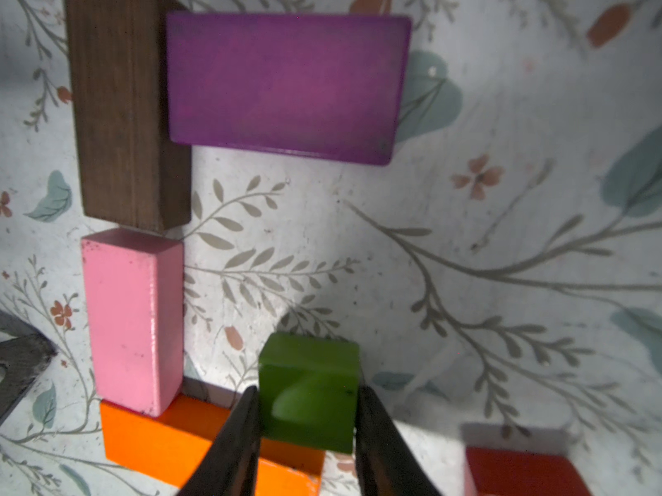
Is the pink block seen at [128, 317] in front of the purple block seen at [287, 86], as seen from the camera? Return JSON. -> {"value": false}
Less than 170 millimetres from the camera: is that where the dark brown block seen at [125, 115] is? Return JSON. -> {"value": true}
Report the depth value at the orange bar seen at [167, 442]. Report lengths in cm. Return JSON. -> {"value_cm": 10.2}
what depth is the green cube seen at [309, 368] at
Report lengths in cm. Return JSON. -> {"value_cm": 8.1}
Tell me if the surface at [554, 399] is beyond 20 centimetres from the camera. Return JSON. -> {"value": false}
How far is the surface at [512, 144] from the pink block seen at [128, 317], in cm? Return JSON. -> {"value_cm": 12.5}
